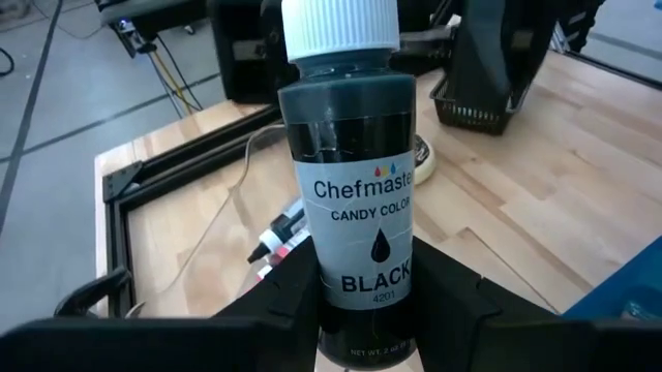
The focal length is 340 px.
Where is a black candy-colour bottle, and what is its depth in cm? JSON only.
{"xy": [348, 106], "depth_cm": 6.9}
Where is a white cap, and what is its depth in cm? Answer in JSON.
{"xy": [332, 26], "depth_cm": 6.8}
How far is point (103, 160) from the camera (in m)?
0.573
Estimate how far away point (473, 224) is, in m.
0.372
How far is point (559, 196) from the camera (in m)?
0.376
